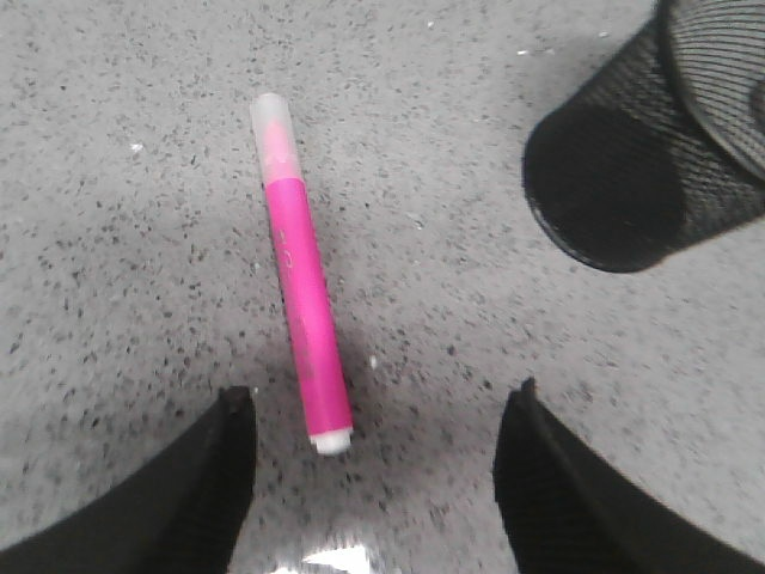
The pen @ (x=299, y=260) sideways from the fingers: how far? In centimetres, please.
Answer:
From here, 2.8 centimetres to the left.
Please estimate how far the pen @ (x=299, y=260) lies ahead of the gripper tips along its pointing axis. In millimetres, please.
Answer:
100 millimetres ahead.
